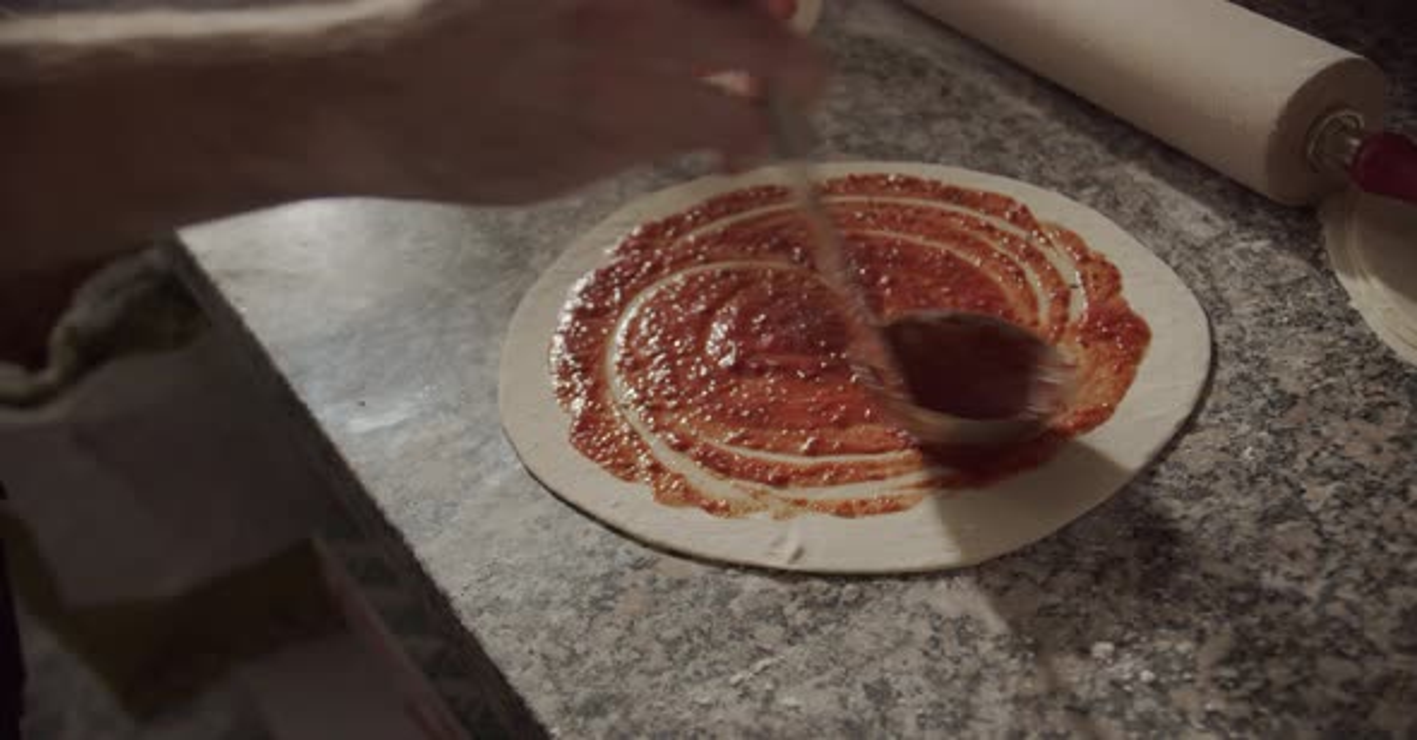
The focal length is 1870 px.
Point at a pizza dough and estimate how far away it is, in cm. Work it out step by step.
Pixel: (937, 510)
Edge pixels: (505, 424), (1192, 404)
Span in the image = √((1192 − 505)² + (424 − 404)²) = 687 px
Actual span ≈ 30.0 cm
Depth = focal length × actual span ÷ span in the image = 1870 × 30.0 ÷ 687 = 81.7 cm
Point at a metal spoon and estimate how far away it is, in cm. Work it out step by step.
Pixel: (928, 344)
Edge pixels: (767, 92), (1021, 438)
Span in the image = √((1021 − 767)² + (438 − 92)²) = 429 px
Actual span ≈ 19.0 cm
Depth = focal length × actual span ÷ span in the image = 1870 × 19.0 ÷ 429 = 82.8 cm
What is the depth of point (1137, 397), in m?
0.84
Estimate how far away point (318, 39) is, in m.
0.73
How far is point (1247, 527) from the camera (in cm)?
77.5
